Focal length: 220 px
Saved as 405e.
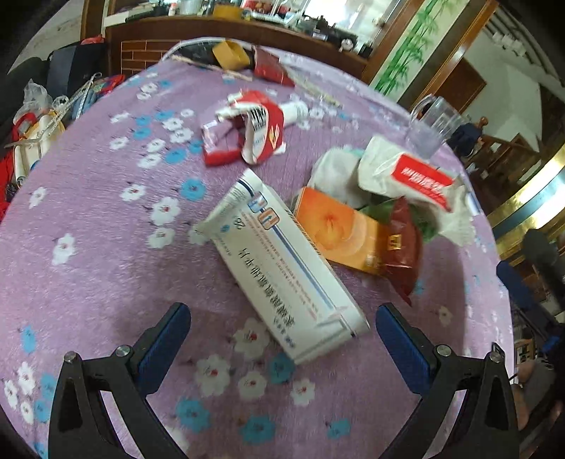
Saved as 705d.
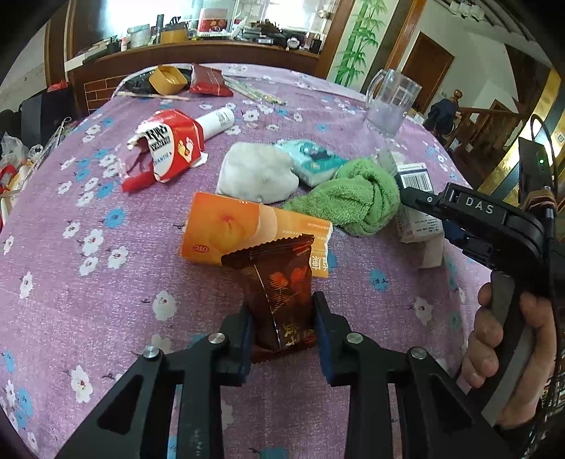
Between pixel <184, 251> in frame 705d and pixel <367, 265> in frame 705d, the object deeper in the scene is pixel <367, 265> in frame 705d.
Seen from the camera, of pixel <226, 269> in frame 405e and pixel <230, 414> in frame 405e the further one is pixel <226, 269> in frame 405e.
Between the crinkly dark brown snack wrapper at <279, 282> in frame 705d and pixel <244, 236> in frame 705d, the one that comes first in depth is the crinkly dark brown snack wrapper at <279, 282> in frame 705d.
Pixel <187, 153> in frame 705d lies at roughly 18.4 cm from the camera.
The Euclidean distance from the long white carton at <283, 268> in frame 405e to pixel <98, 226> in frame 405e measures 14.5 cm.
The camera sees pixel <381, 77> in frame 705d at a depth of 33.5 cm.
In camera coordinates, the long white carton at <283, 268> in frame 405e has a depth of 13.2 cm.
